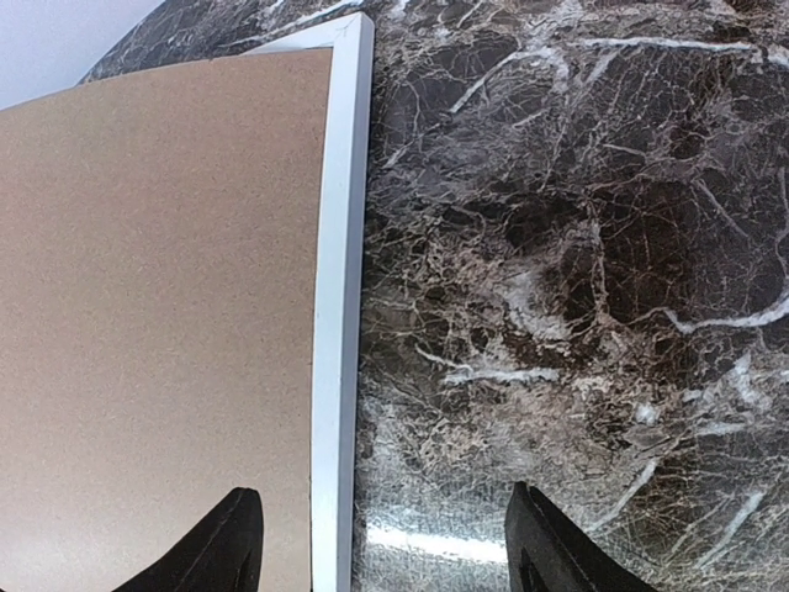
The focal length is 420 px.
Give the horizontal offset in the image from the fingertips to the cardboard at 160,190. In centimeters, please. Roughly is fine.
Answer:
Left 11 cm.
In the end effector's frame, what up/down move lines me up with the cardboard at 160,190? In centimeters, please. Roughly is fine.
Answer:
Up 6 cm.
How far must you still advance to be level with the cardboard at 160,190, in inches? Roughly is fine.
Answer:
About 5 in.
